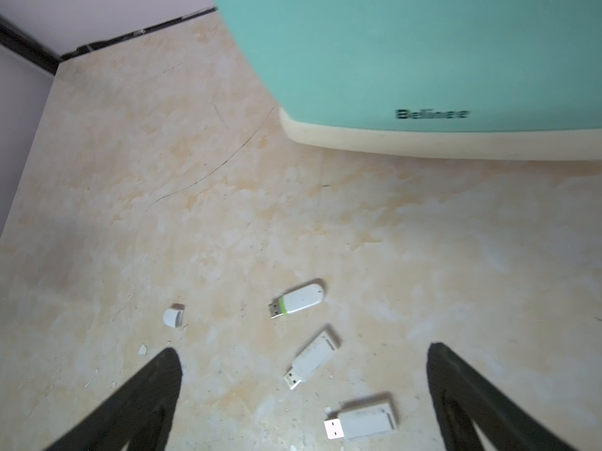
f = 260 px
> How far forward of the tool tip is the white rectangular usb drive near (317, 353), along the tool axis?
0.082 meters
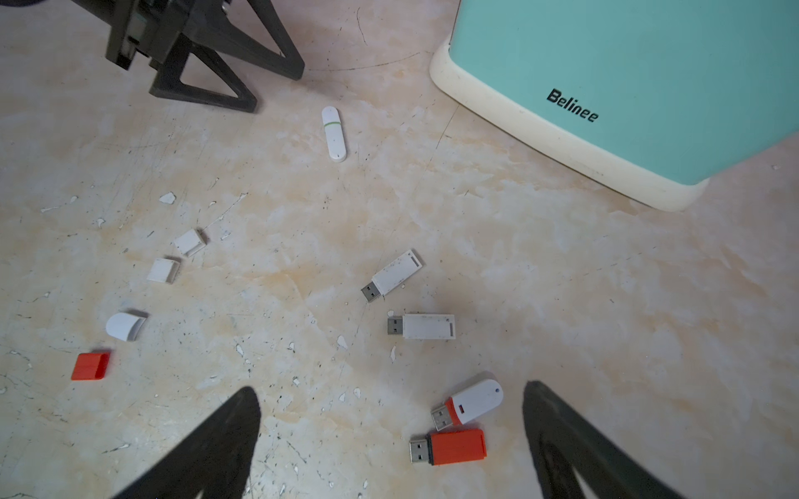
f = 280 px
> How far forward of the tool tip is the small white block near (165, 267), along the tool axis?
0.130 meters
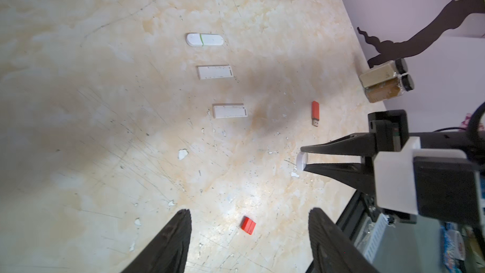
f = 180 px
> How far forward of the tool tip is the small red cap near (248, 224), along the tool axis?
0.100 meters
